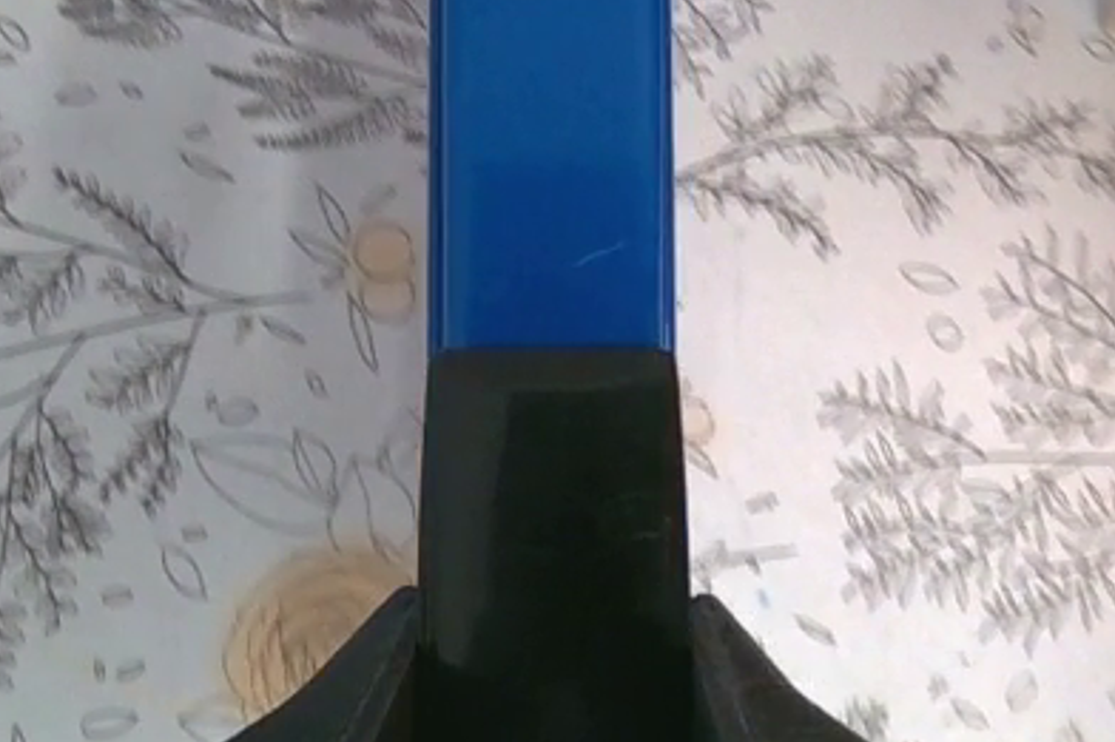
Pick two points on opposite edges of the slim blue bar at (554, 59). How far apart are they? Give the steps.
Physical size ≈ 2.5 cm
Endpoints: (433, 59), (669, 59)
Size in pixels = 669 - 433 = 236 px
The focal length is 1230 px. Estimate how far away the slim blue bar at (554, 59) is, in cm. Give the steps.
Distance from the camera = focal length × physical size / size in pixels = 1230 × 2.5 / 236 = 13.0 cm
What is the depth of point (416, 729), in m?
0.122
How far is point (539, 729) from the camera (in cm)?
11.9
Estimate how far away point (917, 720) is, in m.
0.237
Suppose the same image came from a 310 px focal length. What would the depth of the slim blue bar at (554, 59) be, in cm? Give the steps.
Distance from the camera = focal length × physical size / size in pixels = 310 × 2.5 / 236 = 3.3 cm
